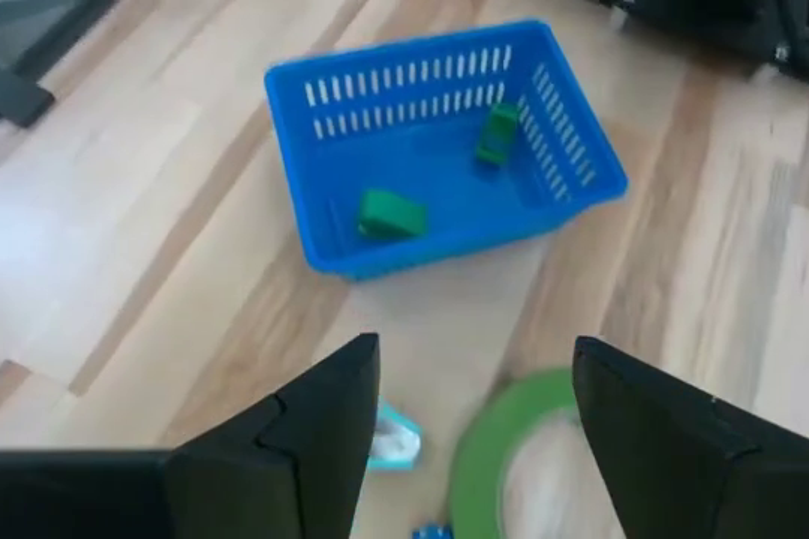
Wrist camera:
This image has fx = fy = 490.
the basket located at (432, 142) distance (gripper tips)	20.9 cm.
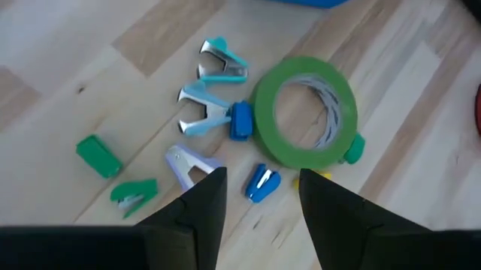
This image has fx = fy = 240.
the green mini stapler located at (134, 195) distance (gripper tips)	15.2 cm.
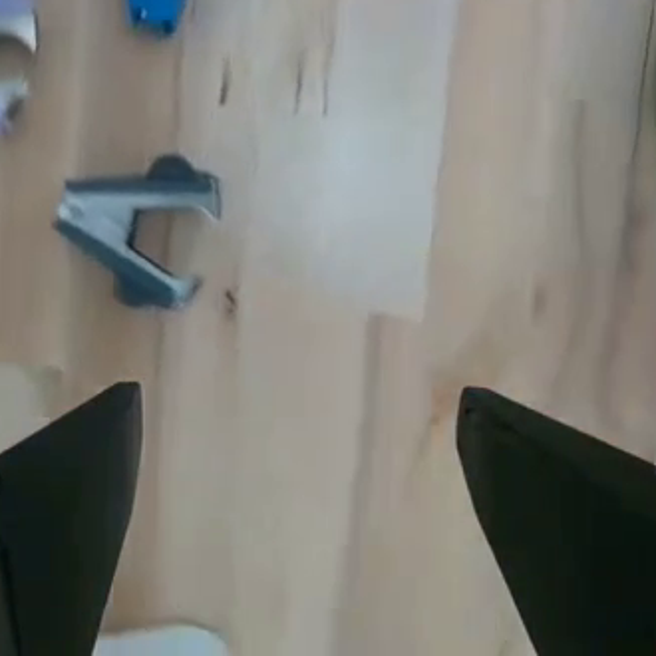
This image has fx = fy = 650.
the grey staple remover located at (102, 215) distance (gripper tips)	12.9 cm.
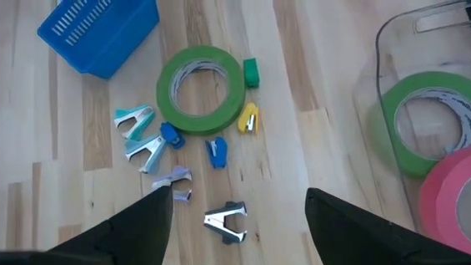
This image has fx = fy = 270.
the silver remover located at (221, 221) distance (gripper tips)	22.9 cm.
